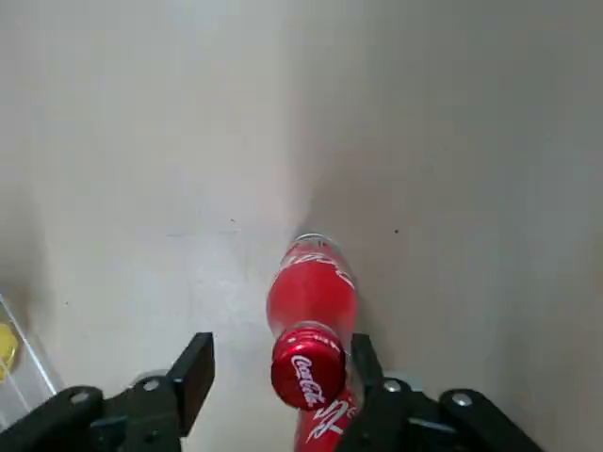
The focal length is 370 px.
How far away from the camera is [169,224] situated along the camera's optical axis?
1.037ft

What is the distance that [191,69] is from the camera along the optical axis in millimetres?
297

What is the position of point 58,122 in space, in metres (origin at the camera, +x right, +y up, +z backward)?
(-0.208, 0.092, -0.308)

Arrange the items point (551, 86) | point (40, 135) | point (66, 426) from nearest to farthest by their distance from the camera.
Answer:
point (66, 426), point (551, 86), point (40, 135)

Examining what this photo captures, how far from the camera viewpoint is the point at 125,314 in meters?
0.330

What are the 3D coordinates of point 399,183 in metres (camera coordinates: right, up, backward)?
(0.079, 0.040, -0.302)

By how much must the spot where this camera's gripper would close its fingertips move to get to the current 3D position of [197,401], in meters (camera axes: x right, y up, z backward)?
(-0.029, -0.009, 0.028)

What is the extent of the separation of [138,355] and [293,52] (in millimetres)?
298

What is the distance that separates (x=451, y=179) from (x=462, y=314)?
0.382 ft

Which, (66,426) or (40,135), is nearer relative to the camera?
(66,426)

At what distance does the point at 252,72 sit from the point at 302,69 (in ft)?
0.133

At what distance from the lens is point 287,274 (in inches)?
7.57

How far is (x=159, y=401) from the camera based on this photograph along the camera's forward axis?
98mm

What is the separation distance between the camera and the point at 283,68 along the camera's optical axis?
294 millimetres

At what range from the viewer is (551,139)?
11.49 inches

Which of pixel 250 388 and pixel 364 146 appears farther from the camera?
pixel 250 388

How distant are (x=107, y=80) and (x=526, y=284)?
392mm

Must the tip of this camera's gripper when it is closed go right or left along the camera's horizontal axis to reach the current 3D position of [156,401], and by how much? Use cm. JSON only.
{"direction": "left", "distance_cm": 3.1}

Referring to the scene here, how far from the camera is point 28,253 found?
12.82 inches

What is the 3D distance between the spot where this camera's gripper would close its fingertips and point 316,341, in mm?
32

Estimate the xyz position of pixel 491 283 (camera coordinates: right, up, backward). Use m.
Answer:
(0.161, -0.045, -0.310)

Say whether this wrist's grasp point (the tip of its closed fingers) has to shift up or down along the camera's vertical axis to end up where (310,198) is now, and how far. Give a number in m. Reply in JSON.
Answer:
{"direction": "up", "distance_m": 0.078}

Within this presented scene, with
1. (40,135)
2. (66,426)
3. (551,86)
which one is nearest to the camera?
(66,426)

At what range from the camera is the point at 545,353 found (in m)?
0.316

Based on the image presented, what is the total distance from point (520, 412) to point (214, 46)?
0.413m

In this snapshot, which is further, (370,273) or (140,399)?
(370,273)

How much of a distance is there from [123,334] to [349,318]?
0.820ft
